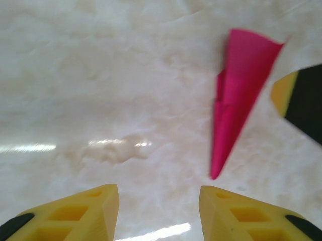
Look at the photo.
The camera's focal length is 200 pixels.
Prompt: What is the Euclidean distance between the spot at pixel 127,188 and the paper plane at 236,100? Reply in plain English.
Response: It comes to 17.0cm.

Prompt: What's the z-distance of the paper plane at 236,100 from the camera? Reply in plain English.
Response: Roughly 25.2cm.

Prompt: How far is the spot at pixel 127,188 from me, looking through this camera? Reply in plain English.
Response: It's roughly 19.8cm from the lens.

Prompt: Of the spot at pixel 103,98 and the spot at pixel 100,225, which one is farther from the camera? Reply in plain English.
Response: The spot at pixel 103,98 is more distant.

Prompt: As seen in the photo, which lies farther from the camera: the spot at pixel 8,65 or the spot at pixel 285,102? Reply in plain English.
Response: The spot at pixel 8,65 is more distant.

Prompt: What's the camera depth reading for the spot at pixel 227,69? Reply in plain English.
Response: I'd say 25.4cm.

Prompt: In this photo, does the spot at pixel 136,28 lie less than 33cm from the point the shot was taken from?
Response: Yes

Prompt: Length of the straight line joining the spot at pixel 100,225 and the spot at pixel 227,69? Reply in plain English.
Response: They're about 23.9cm apart.

